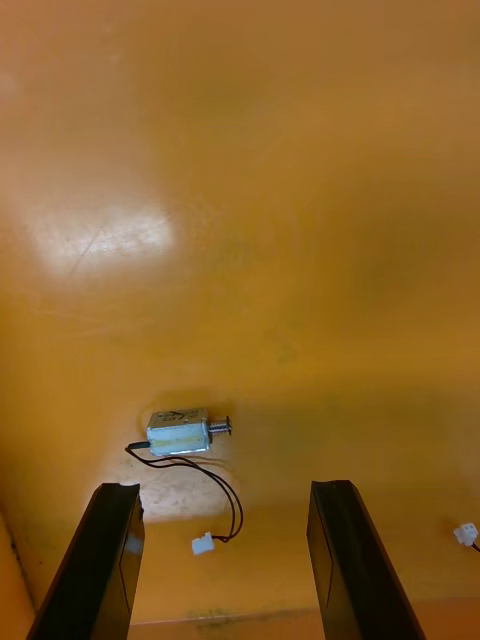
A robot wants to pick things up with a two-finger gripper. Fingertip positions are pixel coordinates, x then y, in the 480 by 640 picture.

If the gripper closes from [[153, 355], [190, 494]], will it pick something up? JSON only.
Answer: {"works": true}

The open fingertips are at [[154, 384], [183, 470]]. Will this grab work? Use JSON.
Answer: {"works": true}

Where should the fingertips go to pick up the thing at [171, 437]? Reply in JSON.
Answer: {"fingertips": [[173, 383], [188, 468]]}

